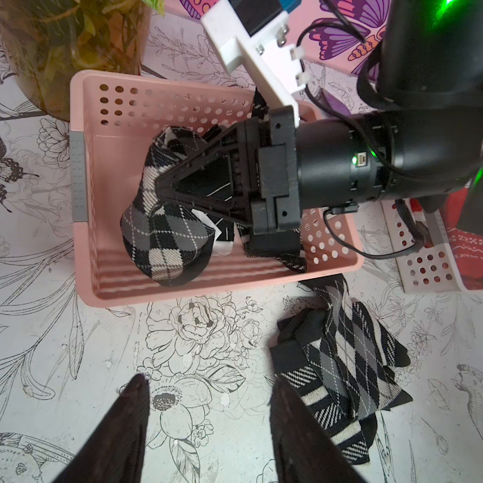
1. Can you confirm the black-and-white argyle sock seen at (x=164, y=242) lies to the right of the end effector?
No
2. Need depth of the black-and-white argyle sock seen at (x=164, y=242) from the camera. Roughly is fine.
9 inches
